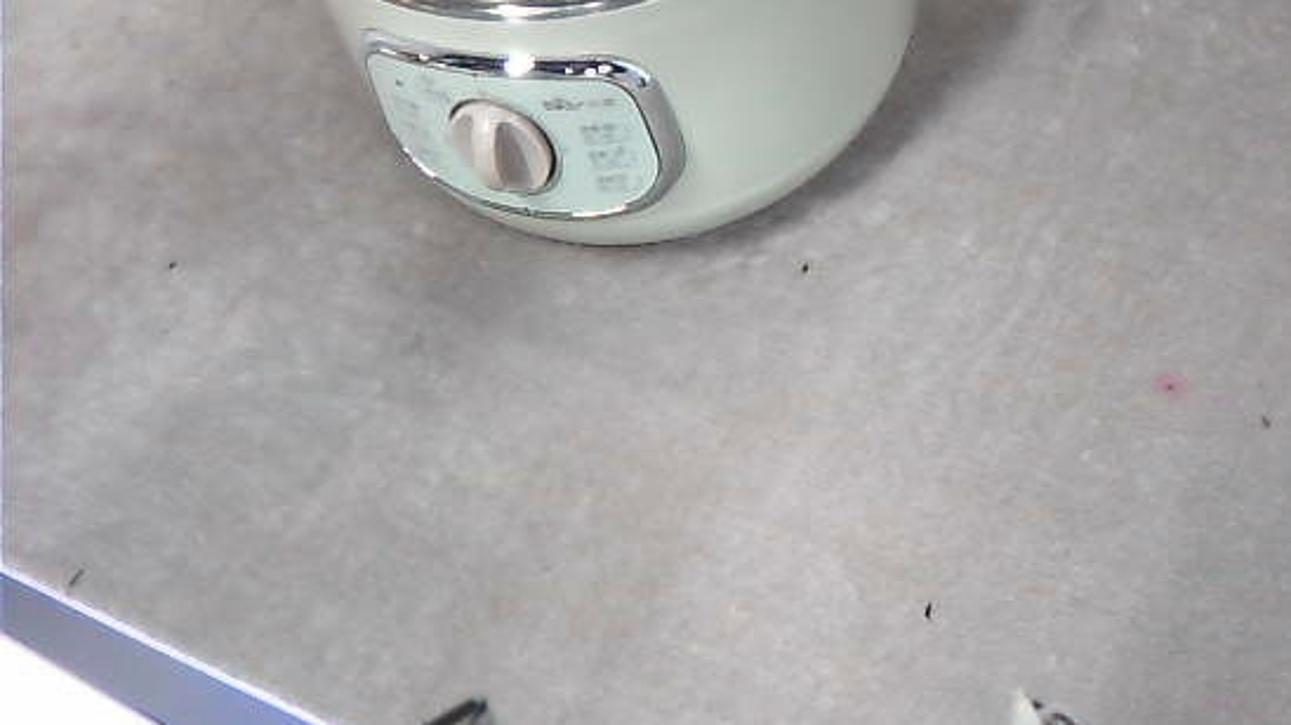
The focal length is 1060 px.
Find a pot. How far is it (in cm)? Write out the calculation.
Location: (755, 90)
Edge pixels: (378, 103), (879, 103)
Span in pixels = 879 - 378 = 501 px
Real span ≈ 20.0 cm
Distance from the camera = focal length × real span / span in pixels = 1060 × 20.0 / 501 = 42.3 cm
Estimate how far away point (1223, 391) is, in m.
0.411
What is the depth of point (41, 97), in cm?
55.0
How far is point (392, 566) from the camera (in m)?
0.420
